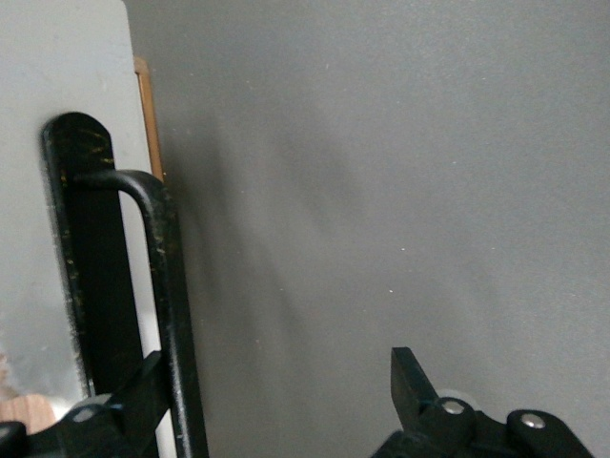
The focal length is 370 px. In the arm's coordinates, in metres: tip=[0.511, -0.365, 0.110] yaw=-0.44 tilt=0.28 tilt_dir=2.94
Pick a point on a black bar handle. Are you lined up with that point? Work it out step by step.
Black bar handle: at (170, 287)
Going straight down, the gripper lands at: (336, 291)
Error right in the picture ~ -0.026 m
Error up in the picture ~ 0.050 m
Picture right, in the arm's axes = (cos(yaw), sin(yaw)) = (cos(-0.44), sin(-0.44)) = (0.905, -0.426)
Picture up, in the arm's axes = (-sin(yaw), cos(yaw)) = (0.426, 0.905)
Move = error right * picture right + error up * picture up = -0.026 * (0.905, -0.426) + 0.050 * (0.426, 0.905) = (-0.002, 0.056) m
New position = tip + move = (0.511, -0.365) + (-0.002, 0.056) = (0.509, -0.309) m
Length of the move = sqrt((-0.002)**2 + 0.056**2) = 0.056 m
Lined up (within 0.02 m)? 0.056 >= 0.02, so no
